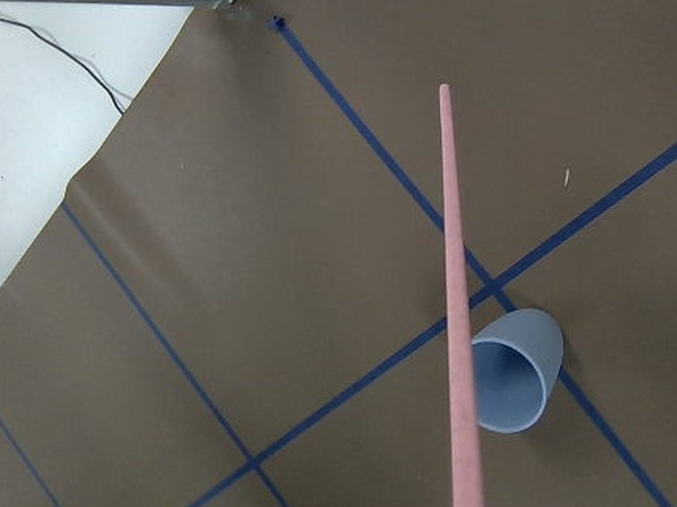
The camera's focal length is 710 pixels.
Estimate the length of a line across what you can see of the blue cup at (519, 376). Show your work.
Physical size ≈ 9.7 cm
Opposite edges: (516, 311), (522, 429)
Size in pixels = √((522 - 516)² + (429 - 311)²) = 118 px
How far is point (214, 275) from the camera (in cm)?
79.2
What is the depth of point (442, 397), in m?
0.69
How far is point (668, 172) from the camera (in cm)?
55.2
